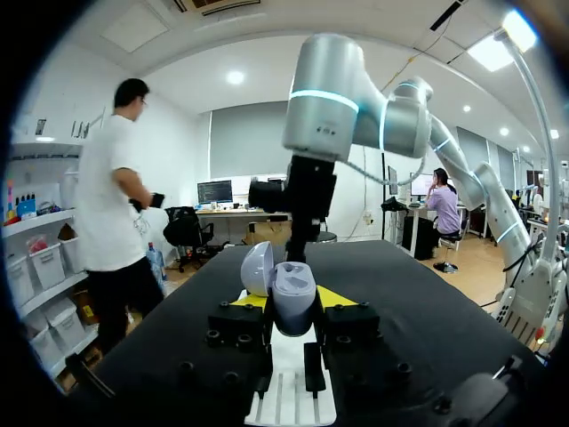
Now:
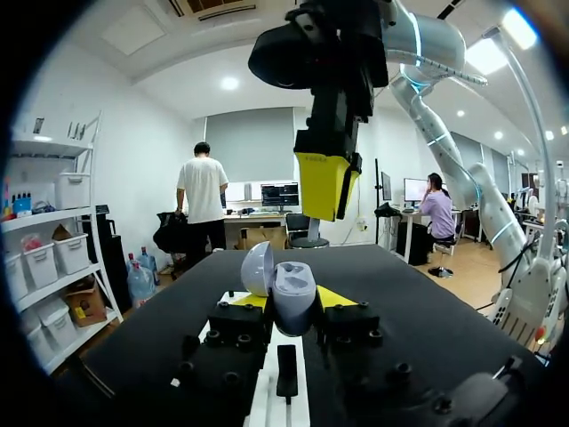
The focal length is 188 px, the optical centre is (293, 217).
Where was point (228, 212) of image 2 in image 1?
[235, 205]
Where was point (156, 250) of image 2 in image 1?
[165, 244]
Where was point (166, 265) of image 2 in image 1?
[174, 259]
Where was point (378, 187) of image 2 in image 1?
[384, 181]
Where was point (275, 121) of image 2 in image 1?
[281, 114]
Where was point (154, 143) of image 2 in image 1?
[159, 139]
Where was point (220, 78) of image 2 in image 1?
[225, 72]
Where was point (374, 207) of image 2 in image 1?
[381, 201]
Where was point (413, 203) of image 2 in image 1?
[419, 197]
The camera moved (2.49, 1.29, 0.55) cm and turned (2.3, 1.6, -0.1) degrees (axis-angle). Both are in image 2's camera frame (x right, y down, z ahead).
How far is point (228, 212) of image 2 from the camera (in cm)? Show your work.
Match in image 1: (235, 205)
Lens distortion: small
With the camera's turn undone = (235, 205) rotated by (-2.3, -1.6, 0.1) degrees = (229, 212)
Shift in x = 229 - 228 = 1 px, too small to triangulate
Depth ~ 263.7 cm
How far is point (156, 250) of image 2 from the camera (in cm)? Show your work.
Match in image 1: (165, 244)
Lens distortion: too large to triangulate
Depth ~ 200.4 cm
